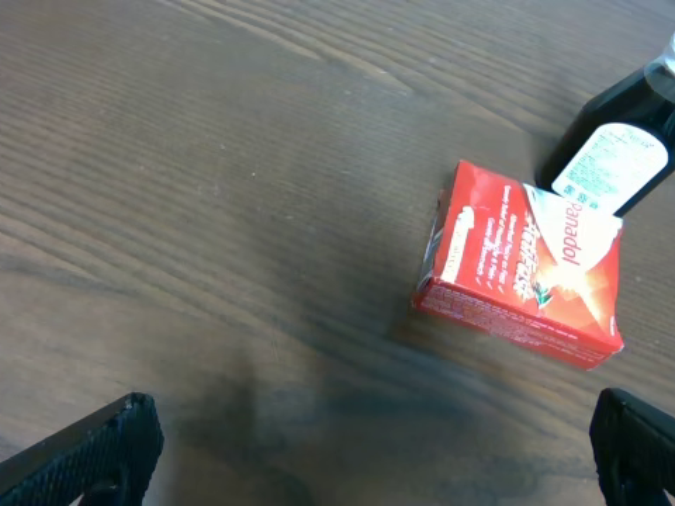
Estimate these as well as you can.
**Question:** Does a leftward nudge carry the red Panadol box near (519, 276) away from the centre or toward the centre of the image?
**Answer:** toward the centre

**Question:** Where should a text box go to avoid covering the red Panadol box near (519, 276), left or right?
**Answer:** left

